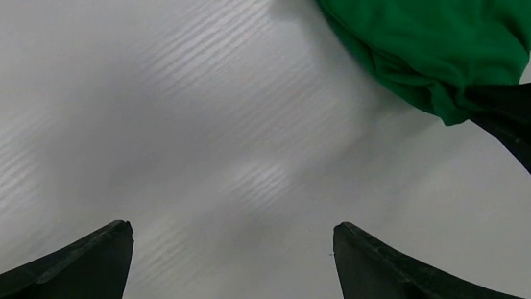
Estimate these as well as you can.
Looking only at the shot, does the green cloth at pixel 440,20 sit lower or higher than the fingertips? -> The green cloth at pixel 440,20 is higher in the shot.
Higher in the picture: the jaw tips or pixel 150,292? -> In the picture, the jaw tips appear higher than pixel 150,292.
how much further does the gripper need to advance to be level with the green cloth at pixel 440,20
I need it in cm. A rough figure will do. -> Roughly 16cm ahead of the tips.
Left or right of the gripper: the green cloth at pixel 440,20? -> Right.
